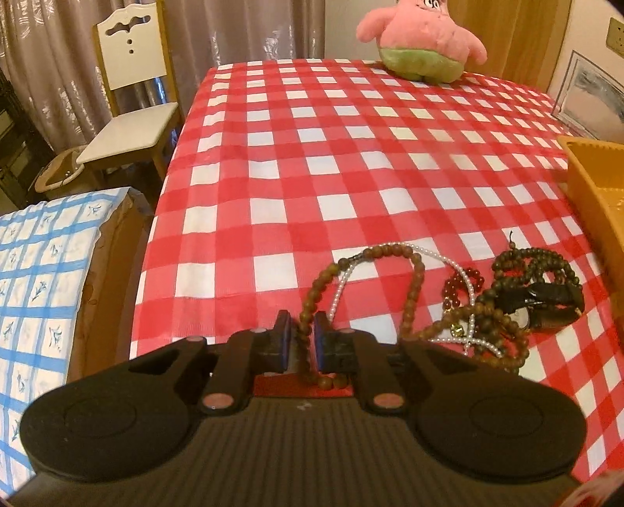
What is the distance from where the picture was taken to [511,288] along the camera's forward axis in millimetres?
161

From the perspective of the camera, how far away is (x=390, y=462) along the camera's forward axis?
41 millimetres

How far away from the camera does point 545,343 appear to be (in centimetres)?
15.0

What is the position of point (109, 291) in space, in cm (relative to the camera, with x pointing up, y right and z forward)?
(-10.5, -46.0, 57.1)

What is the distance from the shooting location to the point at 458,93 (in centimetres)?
39.6

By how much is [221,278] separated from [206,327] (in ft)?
0.115

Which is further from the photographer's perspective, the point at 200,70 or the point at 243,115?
the point at 200,70

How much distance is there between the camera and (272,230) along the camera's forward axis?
0.676 ft

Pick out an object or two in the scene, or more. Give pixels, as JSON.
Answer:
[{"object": "brown bracelet", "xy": [410, 297]}]

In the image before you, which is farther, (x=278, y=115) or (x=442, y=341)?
(x=278, y=115)

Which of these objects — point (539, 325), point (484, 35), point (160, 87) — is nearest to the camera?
point (539, 325)

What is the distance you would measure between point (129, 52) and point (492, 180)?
1.400 meters

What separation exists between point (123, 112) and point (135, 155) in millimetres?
487

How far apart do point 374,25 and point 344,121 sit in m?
0.228

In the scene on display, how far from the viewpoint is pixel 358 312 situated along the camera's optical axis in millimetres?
173

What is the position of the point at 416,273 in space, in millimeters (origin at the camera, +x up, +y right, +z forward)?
(-18, 77, 189)

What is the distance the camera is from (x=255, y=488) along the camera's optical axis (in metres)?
0.035

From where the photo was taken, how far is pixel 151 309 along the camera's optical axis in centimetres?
17.0
